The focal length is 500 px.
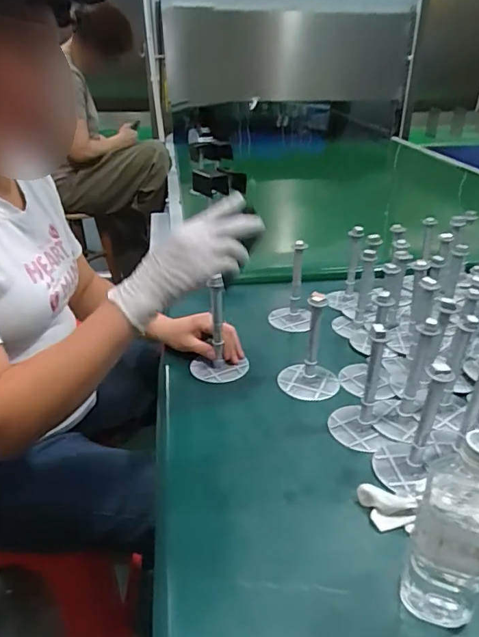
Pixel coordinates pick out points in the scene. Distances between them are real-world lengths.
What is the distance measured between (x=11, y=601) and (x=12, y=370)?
3.137ft

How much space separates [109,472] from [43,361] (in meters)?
0.237

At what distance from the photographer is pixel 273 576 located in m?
0.501

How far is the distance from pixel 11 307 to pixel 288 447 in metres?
0.414

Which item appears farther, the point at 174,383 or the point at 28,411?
the point at 174,383

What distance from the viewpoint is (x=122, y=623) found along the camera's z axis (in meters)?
1.002

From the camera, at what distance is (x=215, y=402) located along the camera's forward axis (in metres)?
0.764

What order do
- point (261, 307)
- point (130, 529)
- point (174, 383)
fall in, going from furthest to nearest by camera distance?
point (261, 307) > point (174, 383) > point (130, 529)

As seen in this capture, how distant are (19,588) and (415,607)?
1.130 m

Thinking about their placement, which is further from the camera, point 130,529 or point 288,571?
point 130,529

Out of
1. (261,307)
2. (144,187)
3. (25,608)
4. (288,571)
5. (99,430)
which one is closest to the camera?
(288,571)

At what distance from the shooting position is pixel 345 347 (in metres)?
0.908

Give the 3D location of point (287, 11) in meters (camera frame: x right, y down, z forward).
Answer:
(0.234, -1.507, 2.472)

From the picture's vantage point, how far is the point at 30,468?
72.5 cm

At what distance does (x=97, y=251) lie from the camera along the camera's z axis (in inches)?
86.42

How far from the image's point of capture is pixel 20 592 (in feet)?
4.032

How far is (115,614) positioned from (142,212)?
5.074 feet

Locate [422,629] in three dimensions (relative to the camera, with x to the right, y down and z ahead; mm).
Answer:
(167, 284, 448)

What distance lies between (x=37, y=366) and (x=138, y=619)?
705 millimetres

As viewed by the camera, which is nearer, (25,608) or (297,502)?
(297,502)

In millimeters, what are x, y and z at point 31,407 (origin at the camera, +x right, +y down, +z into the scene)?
(-239, 102, 570)

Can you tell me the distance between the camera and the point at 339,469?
2.061 feet

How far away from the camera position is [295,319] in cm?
96.7
